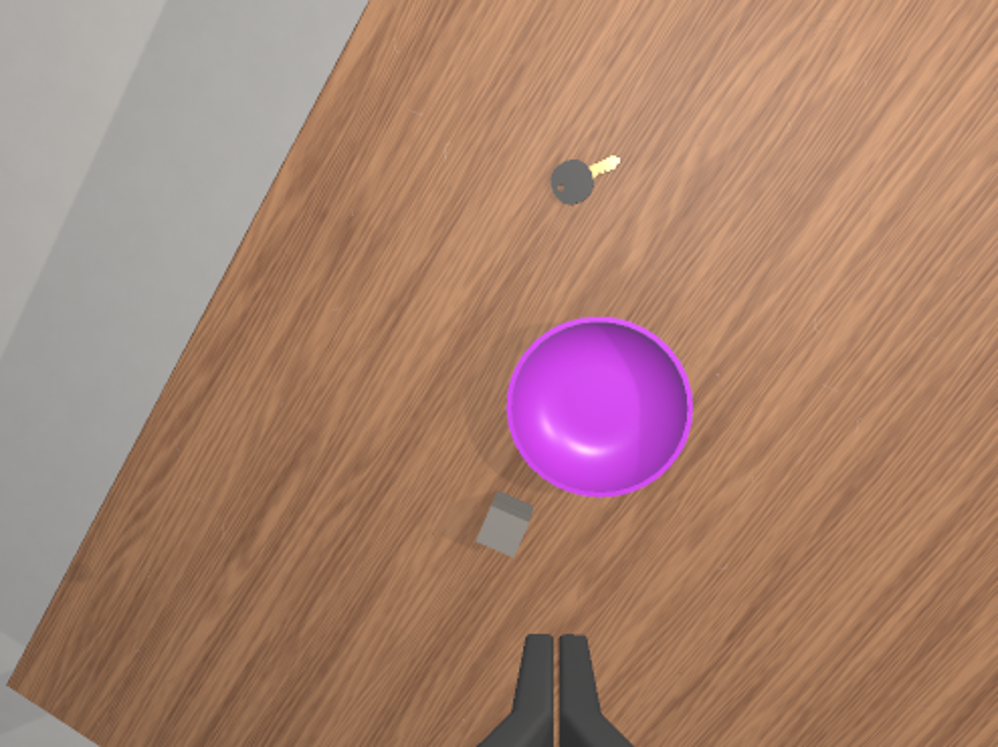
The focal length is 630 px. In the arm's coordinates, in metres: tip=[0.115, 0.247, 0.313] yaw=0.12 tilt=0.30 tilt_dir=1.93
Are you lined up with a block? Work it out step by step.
Block: at (506, 523)
Where the gripper would land: (587, 392)
Error right in the picture ~ -0.050 m
Error up in the picture ~ -0.080 m
Picture right, in the arm's axes = (cos(yaw), sin(yaw)) = (cos(0.12), sin(0.12)) = (0.993, 0.120)
Picture up, in the arm's axes = (-sin(yaw), cos(yaw)) = (-0.120, 0.993)
Move = error right * picture right + error up * picture up = -0.050 * (0.993, 0.120) + (-0.080) * (-0.120, 0.993) = (-0.040, -0.085) m
New position = tip + move = (0.115, 0.247) + (-0.040, -0.085) = (0.075, 0.162) m
Length of the move = sqrt((-0.040)**2 + (-0.085)**2) = 0.094 m
Lined up (within 0.02 m)? 0.094 >= 0.02, so no
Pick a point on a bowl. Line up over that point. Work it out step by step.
Bowl: at (599, 406)
Where the gripper would land: (587, 392)
Error right in the picture ~ 0.007 m
Error up in the picture ~ -0.009 m
Picture right, in the arm's axes = (cos(yaw), sin(yaw)) = (cos(0.12), sin(0.12)) = (0.993, 0.120)
Picture up, in the arm's axes = (-sin(yaw), cos(yaw)) = (-0.120, 0.993)
Move = error right * picture right + error up * picture up = 0.007 * (0.993, 0.120) + (-0.009) * (-0.120, 0.993) = (0.008, -0.008) m
New position = tip + move = (0.115, 0.247) + (0.008, -0.008) = (0.123, 0.239) m
Length of the move = sqrt(0.008**2 + (-0.008)**2) = 0.011 m
Lined up before moving (within 0.02 m)? 0.011 < 0.02, so yes
